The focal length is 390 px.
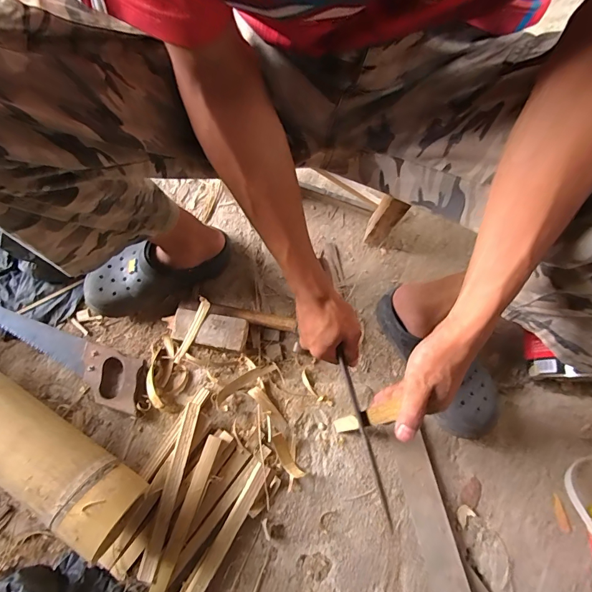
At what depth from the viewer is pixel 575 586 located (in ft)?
1.984

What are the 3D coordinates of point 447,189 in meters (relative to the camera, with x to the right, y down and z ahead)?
(0.154, -0.108, 0.430)

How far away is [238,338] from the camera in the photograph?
667mm

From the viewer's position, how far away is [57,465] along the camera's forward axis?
473 mm

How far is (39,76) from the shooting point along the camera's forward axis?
31.7 cm

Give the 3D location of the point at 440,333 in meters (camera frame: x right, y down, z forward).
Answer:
(0.142, 0.040, 0.400)

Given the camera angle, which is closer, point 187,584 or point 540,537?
point 187,584

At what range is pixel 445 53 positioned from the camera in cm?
39.1

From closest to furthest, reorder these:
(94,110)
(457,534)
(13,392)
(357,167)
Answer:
(94,110)
(357,167)
(13,392)
(457,534)

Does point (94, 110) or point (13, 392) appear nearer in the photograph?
point (94, 110)

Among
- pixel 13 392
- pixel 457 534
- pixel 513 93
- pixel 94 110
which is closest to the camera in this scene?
pixel 94 110

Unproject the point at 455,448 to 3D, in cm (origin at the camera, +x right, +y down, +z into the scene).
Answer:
(25.9, 25.6, 64.6)

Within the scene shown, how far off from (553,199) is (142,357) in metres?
0.621

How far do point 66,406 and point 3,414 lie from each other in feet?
0.438

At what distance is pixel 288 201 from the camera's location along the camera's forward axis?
424mm

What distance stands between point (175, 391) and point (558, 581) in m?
0.676

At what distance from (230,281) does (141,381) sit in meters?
0.246

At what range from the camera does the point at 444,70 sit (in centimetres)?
40.8

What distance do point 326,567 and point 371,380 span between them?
31.2cm

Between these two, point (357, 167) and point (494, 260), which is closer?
point (494, 260)

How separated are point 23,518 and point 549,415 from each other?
0.885m

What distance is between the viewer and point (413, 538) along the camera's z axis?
601 millimetres

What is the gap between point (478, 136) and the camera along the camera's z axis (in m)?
0.404
